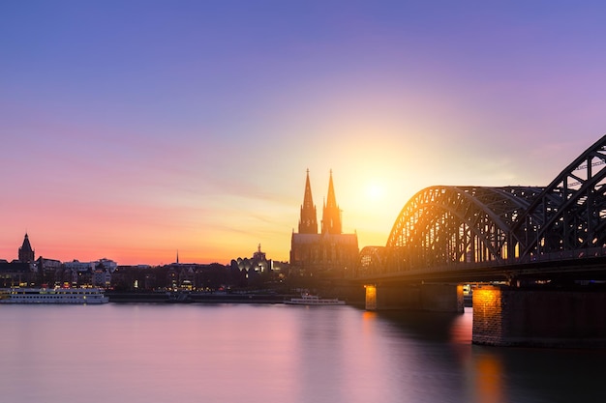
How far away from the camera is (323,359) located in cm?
6419

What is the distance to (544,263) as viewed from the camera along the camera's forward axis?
54.9 metres

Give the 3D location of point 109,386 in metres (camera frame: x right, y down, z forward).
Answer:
(-12.56, 12.02, 48.00)

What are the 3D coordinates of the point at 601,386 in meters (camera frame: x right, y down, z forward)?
(18.04, 11.17, 44.59)

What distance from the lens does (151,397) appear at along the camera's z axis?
43.4 metres

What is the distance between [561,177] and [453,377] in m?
17.7

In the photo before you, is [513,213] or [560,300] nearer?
[560,300]

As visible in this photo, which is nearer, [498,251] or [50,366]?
[50,366]

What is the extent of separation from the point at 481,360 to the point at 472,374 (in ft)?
21.9

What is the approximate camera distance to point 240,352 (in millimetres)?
70625

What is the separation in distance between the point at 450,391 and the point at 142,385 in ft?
64.7

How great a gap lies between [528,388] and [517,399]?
11.7 ft

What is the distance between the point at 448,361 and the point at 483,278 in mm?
23078

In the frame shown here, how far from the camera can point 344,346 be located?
75062mm

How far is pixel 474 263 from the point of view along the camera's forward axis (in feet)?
235

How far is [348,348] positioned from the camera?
73.0 meters

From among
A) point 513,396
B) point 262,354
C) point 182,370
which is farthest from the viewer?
point 262,354

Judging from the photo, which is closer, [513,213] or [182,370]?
[182,370]

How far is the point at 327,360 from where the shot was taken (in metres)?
62.7

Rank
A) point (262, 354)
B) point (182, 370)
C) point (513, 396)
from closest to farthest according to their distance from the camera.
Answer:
point (513, 396), point (182, 370), point (262, 354)

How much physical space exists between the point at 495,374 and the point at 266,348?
99.1ft

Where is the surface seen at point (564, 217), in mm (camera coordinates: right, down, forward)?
(19928, 1252, 56188)

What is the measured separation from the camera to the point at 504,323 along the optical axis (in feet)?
203
